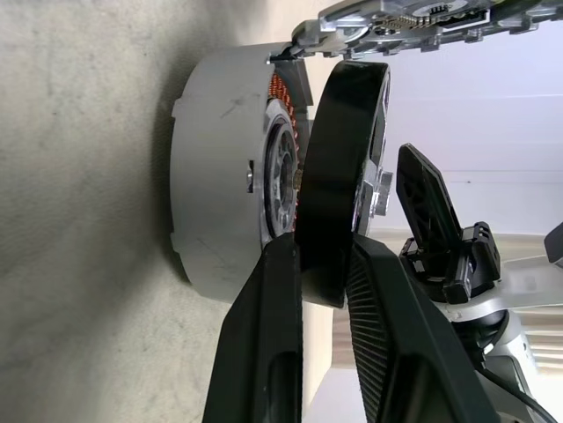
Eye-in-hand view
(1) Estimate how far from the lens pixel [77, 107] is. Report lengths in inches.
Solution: About 2.7 in
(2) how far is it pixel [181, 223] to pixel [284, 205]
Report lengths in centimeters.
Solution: About 3.7 cm
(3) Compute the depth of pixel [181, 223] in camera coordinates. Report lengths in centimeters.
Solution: About 9.9 cm
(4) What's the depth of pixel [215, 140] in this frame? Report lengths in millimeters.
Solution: About 93 mm
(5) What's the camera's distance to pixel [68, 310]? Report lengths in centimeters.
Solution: About 6.7 cm
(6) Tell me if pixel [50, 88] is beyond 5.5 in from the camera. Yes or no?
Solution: No
